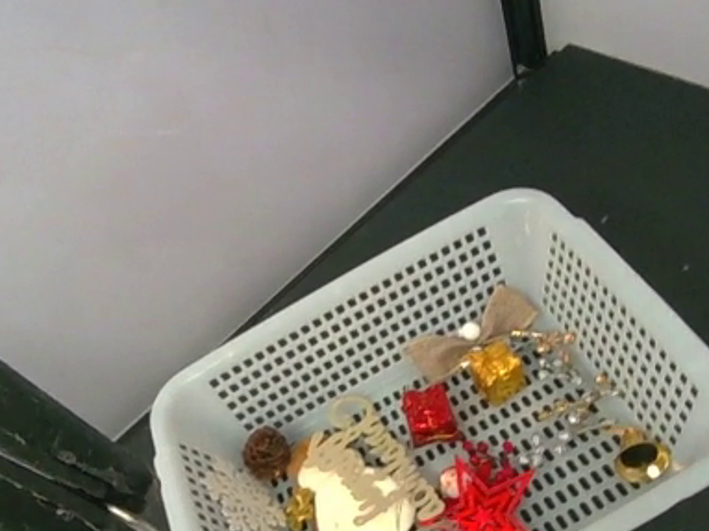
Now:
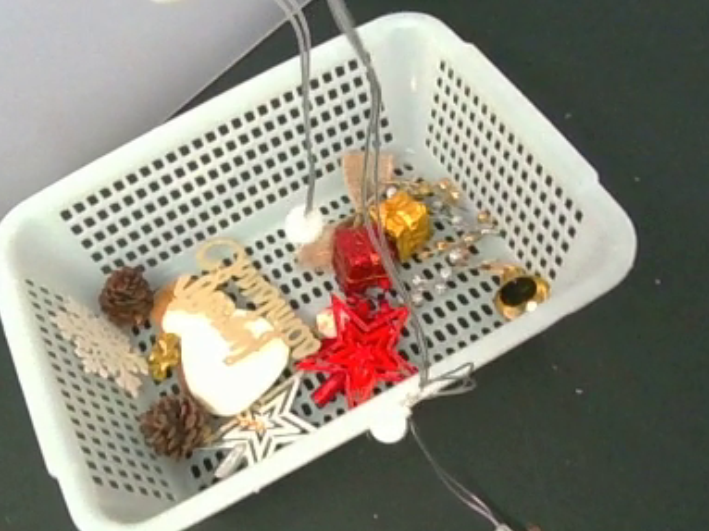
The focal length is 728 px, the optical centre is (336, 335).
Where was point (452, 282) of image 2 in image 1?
[572, 442]
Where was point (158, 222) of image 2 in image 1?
[294, 384]
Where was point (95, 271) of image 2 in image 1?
[239, 428]
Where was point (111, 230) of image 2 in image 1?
[253, 393]
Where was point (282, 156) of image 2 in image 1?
[405, 320]
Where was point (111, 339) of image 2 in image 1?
[253, 493]
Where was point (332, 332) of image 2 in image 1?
[455, 492]
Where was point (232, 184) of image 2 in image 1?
[360, 347]
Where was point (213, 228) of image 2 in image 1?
[344, 386]
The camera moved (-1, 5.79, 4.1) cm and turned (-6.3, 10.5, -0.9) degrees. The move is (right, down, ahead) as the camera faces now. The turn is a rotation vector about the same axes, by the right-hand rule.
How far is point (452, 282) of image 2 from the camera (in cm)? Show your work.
In image 1: (572, 442)
Lens distortion: small
With the camera's turn undone = (572, 442) rotated by (6.3, -10.5, 0.9) degrees = (429, 361)
Parallax in y = 361 − 282 = 79 px
Pixels from centre = 361 − 335 = 26 px
Depth = (focal length × move down − pixels from centre × move ahead) / parallax = (728 × 5.79 − 26 × 4.1) / 79 = (4215.12 − 106.6) / 79 = 4108.52 / 79 = 52.0 cm
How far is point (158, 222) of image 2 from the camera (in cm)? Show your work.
In image 1: (294, 384)
Lens distortion: small
With the camera's turn undone = (294, 384) rotated by (6.3, -10.5, 0.9) degrees = (157, 302)
Parallax in y = 302 − 222 = 80 px
Pixels from centre = 302 − 335 = -33 px
Depth = (focal length × move down − pixels from centre × move ahead) / parallax = (728 × 5.79 − (-33) × 4.1) / 80 = (4215.12 − (-135.3)) / 80 = 4350.42 / 80 = 54.4 cm
